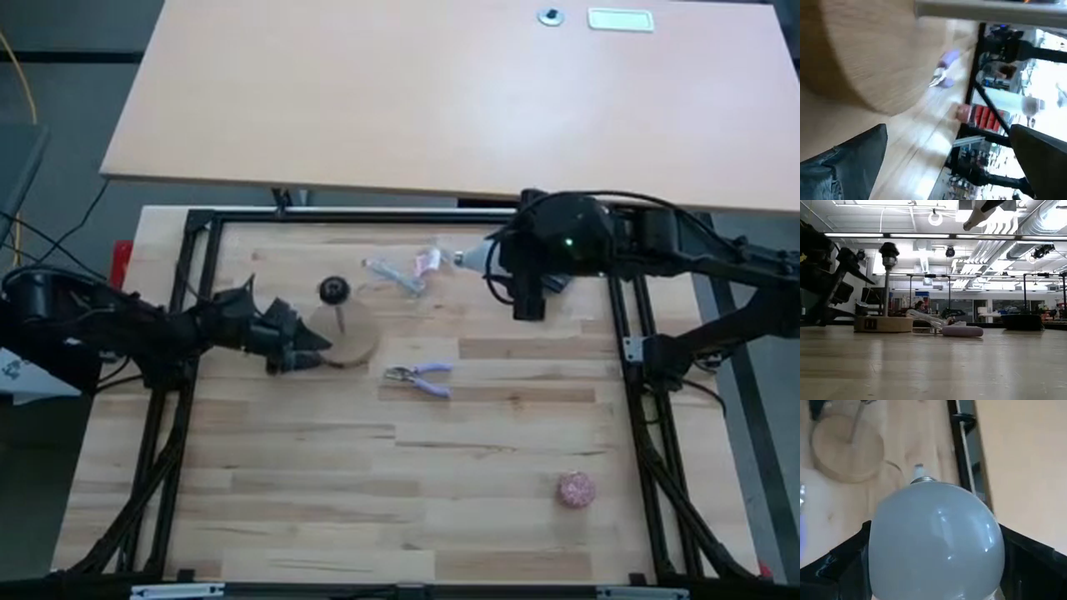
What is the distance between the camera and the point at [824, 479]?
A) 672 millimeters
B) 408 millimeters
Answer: B)
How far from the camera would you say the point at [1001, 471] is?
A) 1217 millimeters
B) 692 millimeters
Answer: B)
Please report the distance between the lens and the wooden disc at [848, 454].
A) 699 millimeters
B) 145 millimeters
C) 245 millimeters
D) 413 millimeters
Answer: D)
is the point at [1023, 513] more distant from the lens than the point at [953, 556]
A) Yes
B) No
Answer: A)
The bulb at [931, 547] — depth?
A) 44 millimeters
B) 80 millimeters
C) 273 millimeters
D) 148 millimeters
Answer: B)
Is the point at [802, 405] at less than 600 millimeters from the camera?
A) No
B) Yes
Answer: B)
